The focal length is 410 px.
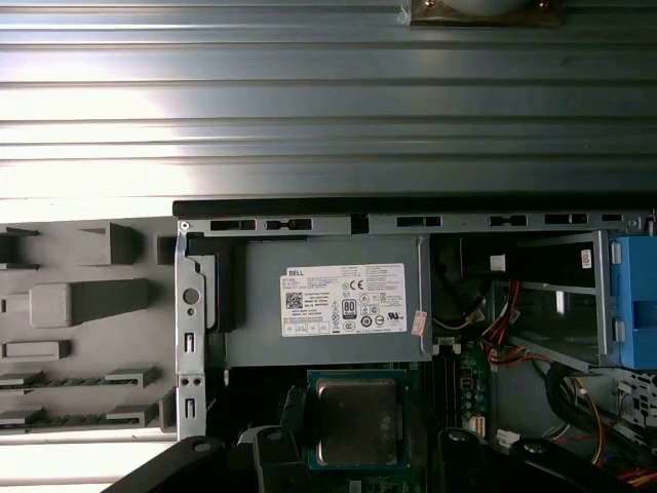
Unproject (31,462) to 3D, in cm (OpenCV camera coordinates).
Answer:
(-29.5, 20.9, 39.9)

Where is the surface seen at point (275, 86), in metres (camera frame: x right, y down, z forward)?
(-0.055, -0.171, 0.419)

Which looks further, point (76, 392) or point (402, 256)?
point (76, 392)

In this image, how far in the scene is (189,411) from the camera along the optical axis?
9.17 inches

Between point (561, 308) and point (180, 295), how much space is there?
0.363m

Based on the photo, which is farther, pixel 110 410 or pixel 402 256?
pixel 110 410

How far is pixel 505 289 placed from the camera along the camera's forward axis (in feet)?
1.292

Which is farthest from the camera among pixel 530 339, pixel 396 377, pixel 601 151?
pixel 601 151

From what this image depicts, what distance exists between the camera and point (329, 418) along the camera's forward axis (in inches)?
5.95

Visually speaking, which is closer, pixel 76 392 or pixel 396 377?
pixel 396 377

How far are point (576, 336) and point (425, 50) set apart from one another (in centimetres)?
31.5

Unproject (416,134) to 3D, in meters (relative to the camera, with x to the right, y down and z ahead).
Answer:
(0.091, -0.123, 0.420)

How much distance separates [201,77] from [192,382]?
0.320 m

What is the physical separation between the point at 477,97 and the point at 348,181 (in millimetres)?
163

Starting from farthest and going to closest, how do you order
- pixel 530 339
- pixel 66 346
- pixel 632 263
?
pixel 66 346 > pixel 530 339 > pixel 632 263

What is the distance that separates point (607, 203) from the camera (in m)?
0.249

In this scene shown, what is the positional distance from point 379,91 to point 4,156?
0.391 metres

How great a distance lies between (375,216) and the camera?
0.246 meters

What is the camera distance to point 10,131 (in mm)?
412

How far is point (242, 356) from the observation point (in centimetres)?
25.0

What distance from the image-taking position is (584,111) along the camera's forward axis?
1.395 ft

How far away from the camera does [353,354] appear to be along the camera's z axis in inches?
9.92

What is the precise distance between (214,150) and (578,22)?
410 millimetres
